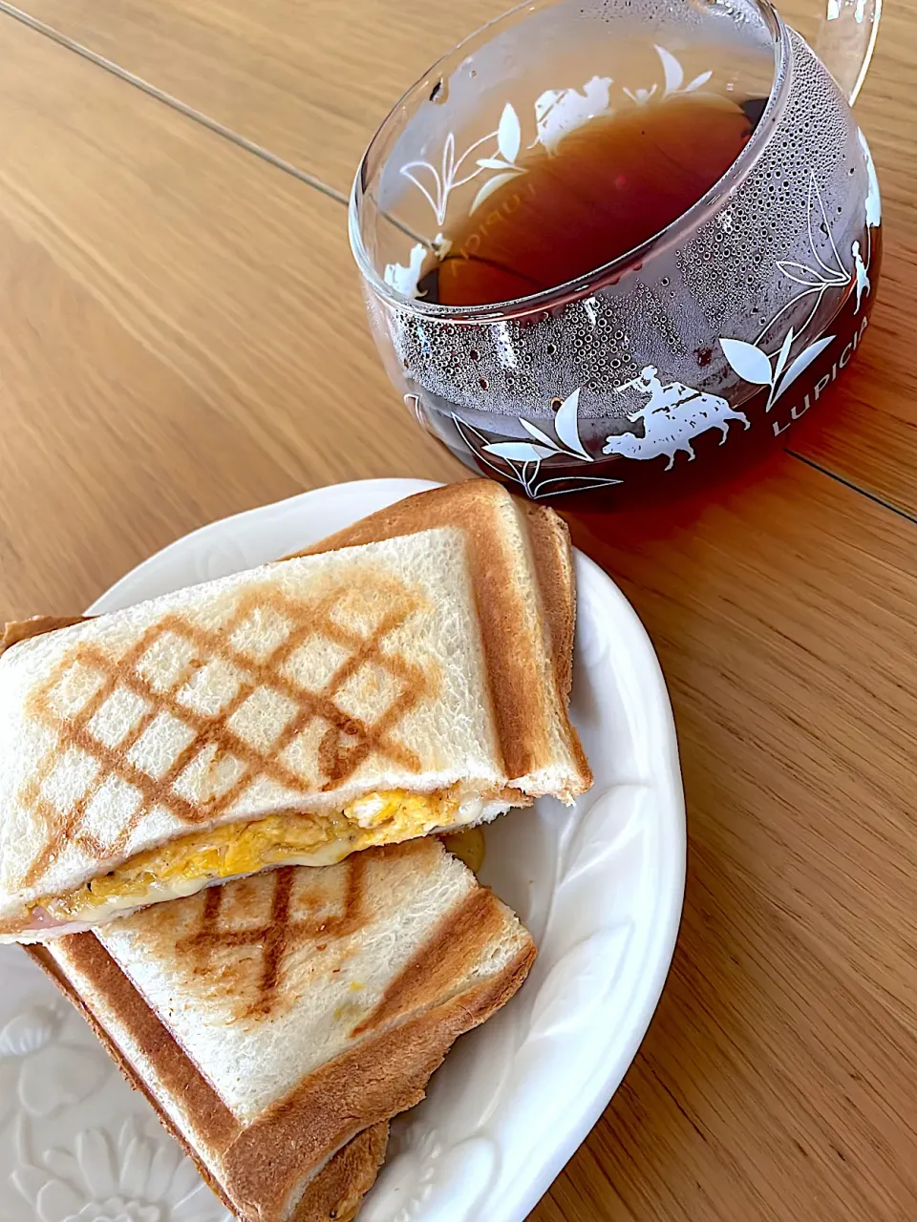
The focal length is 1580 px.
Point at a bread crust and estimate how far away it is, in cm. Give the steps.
Pixel: (501, 606)
Opposite edges: (443, 487), (589, 785)
Size in the image = √((589 - 443)² + (785 - 487)²) = 332 px
Physical size ≈ 6.2 cm
Depth = focal length · physical size / size in the image = 1580 · 6.2 / 332 = 29.5 cm
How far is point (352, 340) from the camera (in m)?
0.370
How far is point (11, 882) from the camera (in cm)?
28.6
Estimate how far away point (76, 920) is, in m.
0.289
